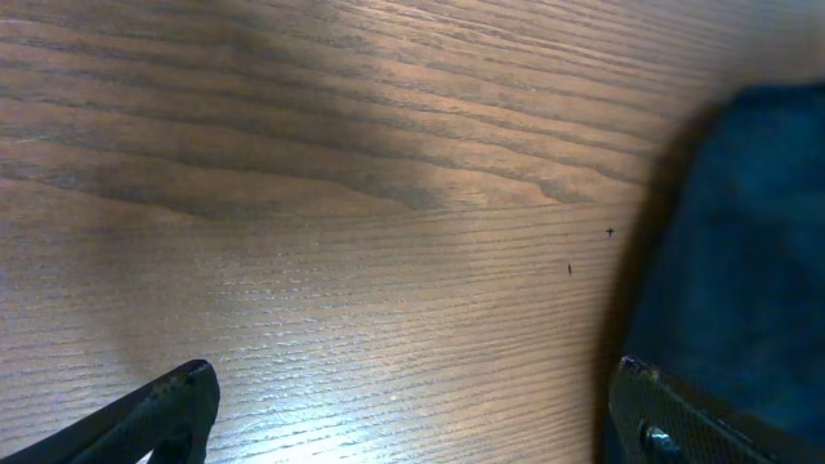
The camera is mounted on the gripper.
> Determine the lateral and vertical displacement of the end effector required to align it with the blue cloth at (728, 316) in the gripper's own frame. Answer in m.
right 0.16 m and down 0.06 m
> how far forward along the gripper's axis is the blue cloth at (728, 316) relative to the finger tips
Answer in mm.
101 mm
